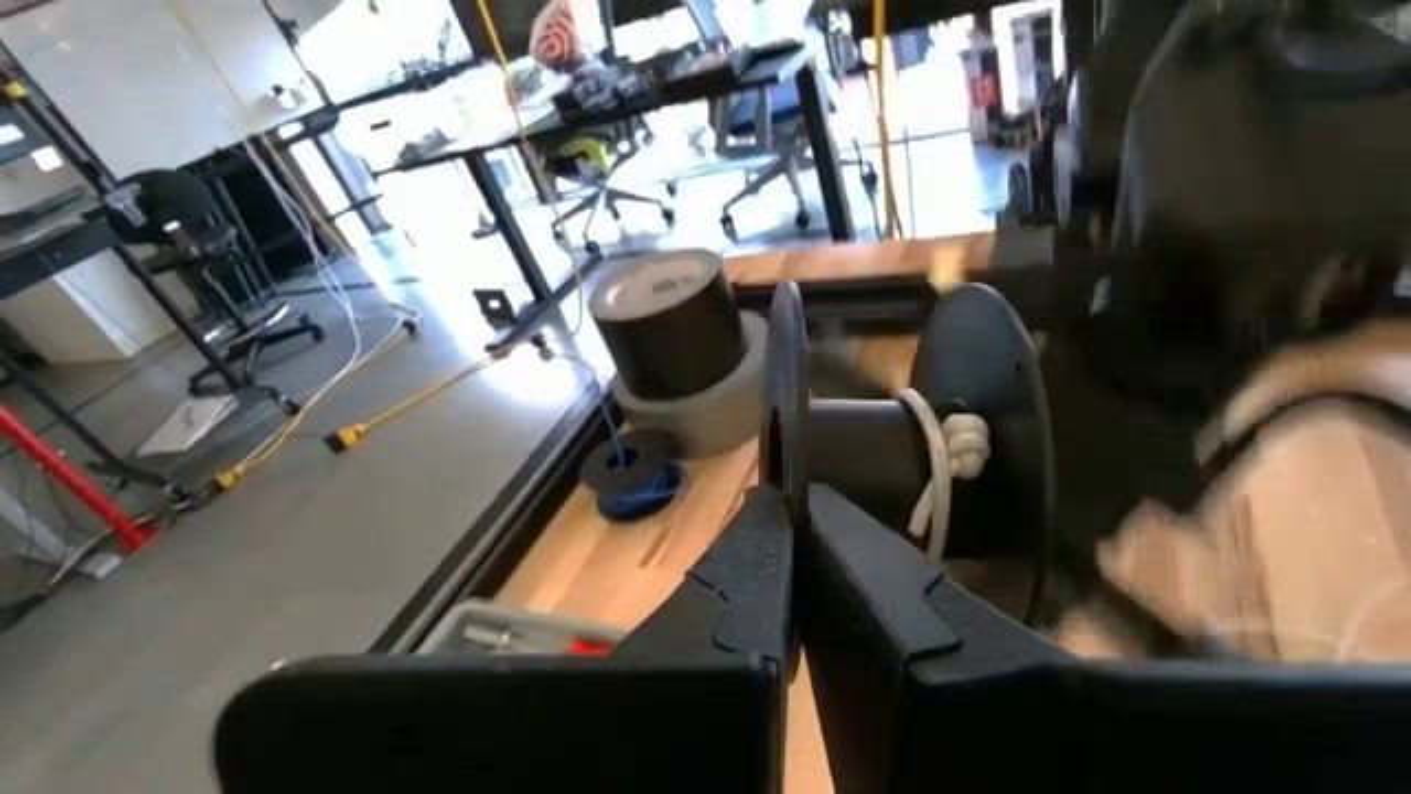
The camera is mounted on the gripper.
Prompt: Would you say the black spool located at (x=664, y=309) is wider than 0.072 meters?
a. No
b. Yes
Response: b

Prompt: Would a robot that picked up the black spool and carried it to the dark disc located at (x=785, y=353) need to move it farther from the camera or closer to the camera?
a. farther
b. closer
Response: b

